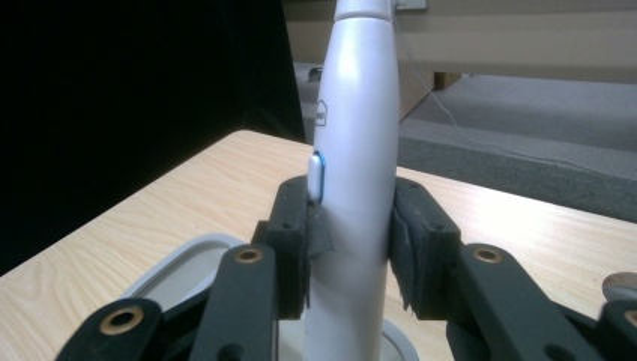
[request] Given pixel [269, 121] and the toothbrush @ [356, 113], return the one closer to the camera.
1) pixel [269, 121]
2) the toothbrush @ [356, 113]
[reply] 2) the toothbrush @ [356, 113]
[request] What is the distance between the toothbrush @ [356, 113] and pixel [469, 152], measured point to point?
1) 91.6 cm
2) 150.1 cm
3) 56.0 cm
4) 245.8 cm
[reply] 2) 150.1 cm
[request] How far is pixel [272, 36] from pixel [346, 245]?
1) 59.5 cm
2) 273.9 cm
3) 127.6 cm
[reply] 3) 127.6 cm
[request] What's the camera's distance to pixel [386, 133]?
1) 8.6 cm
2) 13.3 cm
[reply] 1) 8.6 cm
